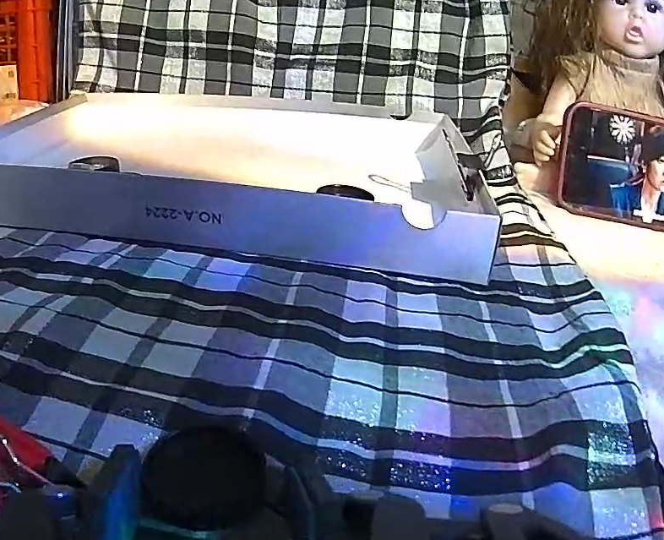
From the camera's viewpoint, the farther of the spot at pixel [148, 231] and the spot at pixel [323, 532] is the spot at pixel [148, 231].
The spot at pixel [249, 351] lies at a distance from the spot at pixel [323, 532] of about 12.8 cm.
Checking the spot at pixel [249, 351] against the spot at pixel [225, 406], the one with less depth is the spot at pixel [225, 406].
